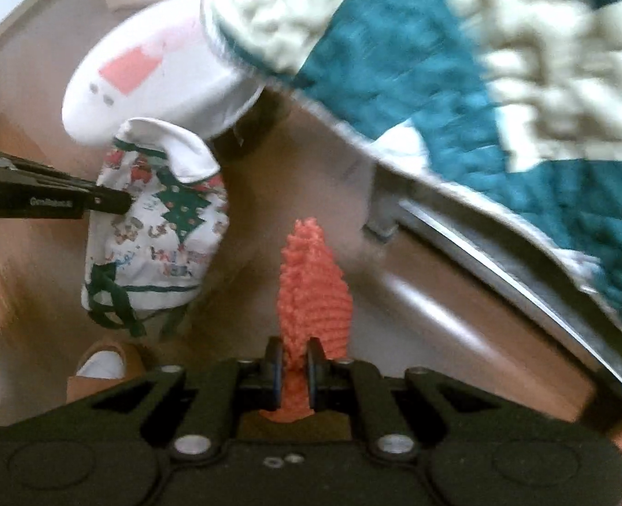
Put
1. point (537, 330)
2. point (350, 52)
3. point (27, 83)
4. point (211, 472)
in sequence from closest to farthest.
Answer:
point (211, 472) < point (350, 52) < point (537, 330) < point (27, 83)

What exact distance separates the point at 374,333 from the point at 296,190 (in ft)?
0.66

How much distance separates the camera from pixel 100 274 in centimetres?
26.2

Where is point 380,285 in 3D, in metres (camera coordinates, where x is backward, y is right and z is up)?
(-0.391, 0.080, -0.037)

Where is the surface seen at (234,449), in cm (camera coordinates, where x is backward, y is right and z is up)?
(-5.4, -1.4, -3.5)

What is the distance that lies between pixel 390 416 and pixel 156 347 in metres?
0.38

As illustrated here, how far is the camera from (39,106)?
578 millimetres

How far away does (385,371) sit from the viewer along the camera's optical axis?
1.180ft

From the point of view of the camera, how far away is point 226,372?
8.9cm

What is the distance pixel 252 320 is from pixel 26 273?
16.19 inches

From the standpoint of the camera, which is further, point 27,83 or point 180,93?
point 27,83

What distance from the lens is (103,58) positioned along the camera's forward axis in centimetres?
33.4

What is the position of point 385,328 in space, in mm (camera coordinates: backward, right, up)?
(-375, 84, -84)

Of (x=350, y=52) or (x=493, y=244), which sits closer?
(x=350, y=52)

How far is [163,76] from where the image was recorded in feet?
1.00

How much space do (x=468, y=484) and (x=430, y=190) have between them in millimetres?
280

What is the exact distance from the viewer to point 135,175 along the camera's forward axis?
0.852ft

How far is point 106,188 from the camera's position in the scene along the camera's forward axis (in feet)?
0.79

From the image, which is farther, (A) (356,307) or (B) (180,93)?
(A) (356,307)

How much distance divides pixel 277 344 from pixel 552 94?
0.17 metres

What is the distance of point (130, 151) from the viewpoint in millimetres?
251

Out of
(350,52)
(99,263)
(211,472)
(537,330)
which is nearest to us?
(211,472)

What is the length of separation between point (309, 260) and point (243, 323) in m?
0.26
